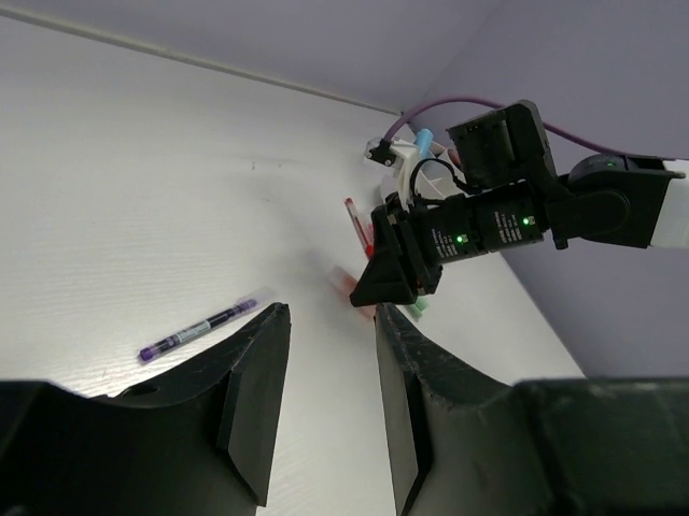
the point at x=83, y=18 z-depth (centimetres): 50.9
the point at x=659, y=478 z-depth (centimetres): 2.9
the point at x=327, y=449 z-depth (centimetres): 35.6
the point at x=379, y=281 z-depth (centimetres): 43.2
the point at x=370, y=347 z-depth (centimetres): 45.6
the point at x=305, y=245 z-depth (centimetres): 49.2
